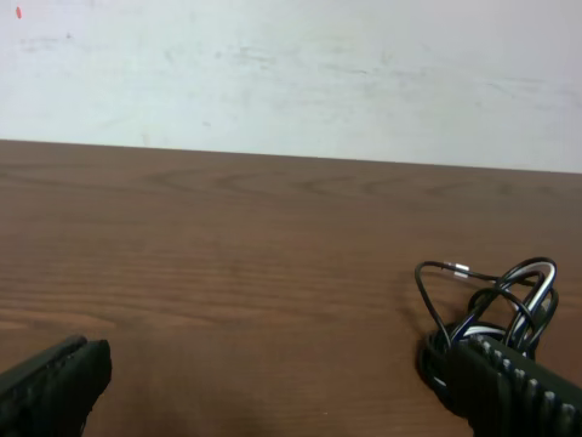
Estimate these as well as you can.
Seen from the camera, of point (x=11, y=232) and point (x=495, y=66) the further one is point (x=495, y=66).
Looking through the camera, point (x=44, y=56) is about 49.8cm away.
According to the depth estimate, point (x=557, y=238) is 52.5cm from the camera.
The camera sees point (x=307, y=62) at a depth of 56.2cm.
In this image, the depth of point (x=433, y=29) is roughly 57.2cm.
